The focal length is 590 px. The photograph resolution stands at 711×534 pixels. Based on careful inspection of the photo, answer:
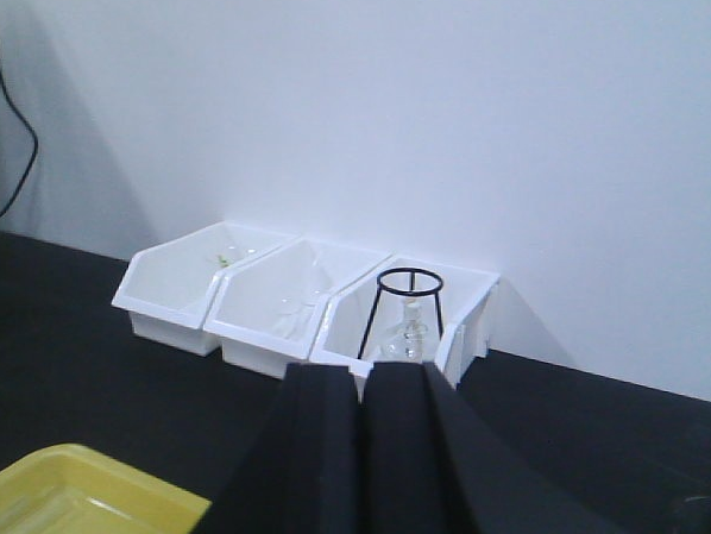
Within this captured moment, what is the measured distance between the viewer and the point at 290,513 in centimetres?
7.5

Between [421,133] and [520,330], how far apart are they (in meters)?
0.296

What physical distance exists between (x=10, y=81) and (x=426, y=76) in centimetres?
84.7

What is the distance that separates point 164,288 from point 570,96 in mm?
609

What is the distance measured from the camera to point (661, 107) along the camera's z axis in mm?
643

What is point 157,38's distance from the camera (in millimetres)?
933

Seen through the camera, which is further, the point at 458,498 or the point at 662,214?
the point at 662,214

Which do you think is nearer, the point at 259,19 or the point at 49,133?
the point at 259,19

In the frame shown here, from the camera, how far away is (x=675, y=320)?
27.73 inches

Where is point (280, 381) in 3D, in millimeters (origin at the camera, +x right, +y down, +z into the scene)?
(-94, 143, 740)

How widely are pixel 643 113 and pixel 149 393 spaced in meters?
0.655

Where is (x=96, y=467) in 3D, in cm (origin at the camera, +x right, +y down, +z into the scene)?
(-23.4, 18.2, 54.4)

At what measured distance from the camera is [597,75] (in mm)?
662

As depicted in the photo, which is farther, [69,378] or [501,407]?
[69,378]

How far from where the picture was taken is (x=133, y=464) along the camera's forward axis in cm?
59.6

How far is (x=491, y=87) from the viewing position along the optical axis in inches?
28.26

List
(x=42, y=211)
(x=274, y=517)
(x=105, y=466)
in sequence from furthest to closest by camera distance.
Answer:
(x=42, y=211) → (x=105, y=466) → (x=274, y=517)

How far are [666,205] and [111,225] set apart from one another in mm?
931

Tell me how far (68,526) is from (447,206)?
554 millimetres

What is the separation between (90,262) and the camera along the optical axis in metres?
1.123

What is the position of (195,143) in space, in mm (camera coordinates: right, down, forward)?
(-262, -204, 962)

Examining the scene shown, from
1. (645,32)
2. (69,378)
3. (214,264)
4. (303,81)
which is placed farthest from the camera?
(214,264)

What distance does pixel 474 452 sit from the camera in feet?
0.282
